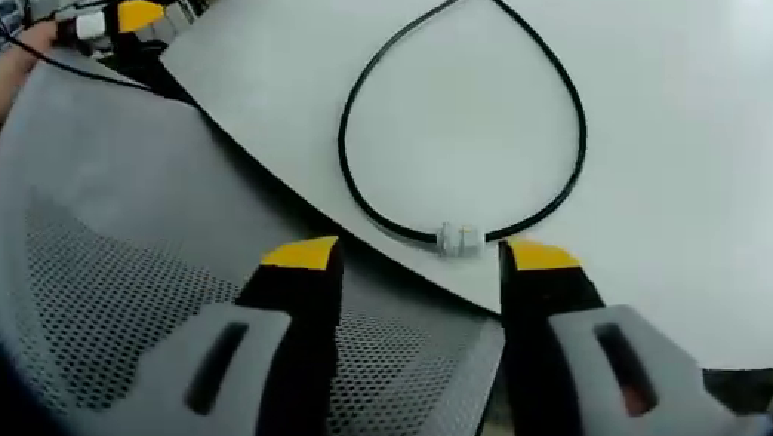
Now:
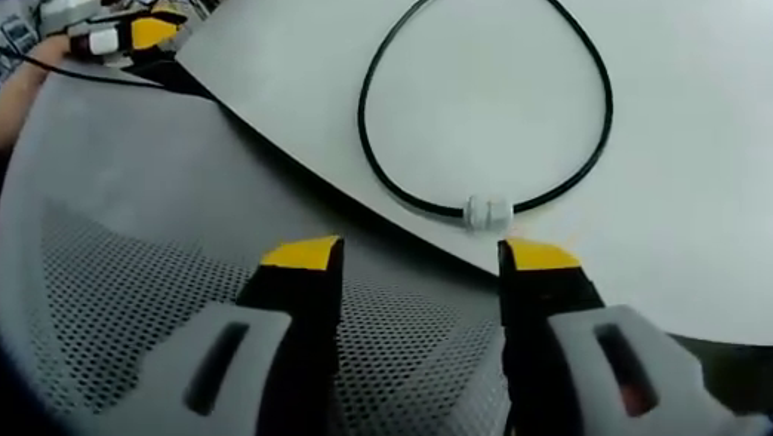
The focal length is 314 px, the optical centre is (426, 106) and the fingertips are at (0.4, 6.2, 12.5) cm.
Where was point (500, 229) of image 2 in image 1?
[473, 255]
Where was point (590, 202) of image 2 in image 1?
[563, 231]
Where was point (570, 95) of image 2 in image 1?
[546, 130]
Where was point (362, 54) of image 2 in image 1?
[346, 73]
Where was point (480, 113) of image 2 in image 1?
[457, 142]
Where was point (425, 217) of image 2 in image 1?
[400, 241]
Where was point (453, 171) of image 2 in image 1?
[427, 198]
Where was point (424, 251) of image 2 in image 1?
[397, 274]
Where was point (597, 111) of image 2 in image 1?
[571, 146]
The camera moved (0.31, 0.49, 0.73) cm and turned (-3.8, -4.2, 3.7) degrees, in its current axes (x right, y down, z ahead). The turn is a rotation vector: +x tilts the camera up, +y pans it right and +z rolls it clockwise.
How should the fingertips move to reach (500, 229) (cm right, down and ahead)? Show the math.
In image 1: (473, 255)
Lens distortion: small
Corrected for the turn = (473, 255) rotated by (3.8, 4.2, -3.7) degrees = (504, 228)
Shift in x = 504 - 500 = 4 px, too small to triangulate
Depth ~ 19.8 cm
Right of the camera ~ 5.1 cm
Down from the camera ~ 8.3 cm
Offset = (right, down, depth) - fingertips = (5.1, 8.3, 19.8) - (0.4, 6.2, 12.5) = (4.7, 2.1, 7.3) cm
Would closing now pinch that exact spot? no
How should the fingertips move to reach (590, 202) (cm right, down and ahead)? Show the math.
In image 1: (563, 231)
Lens distortion: too large to triangulate
Depth ~ 19.1 cm
Right of the camera ~ 11.5 cm
Down from the camera ~ 6.7 cm
Offset = (right, down, depth) - fingertips = (11.5, 6.7, 19.1) - (0.4, 6.2, 12.5) = (11.1, 0.5, 6.6) cm
Would closing now pinch that exact spot? no
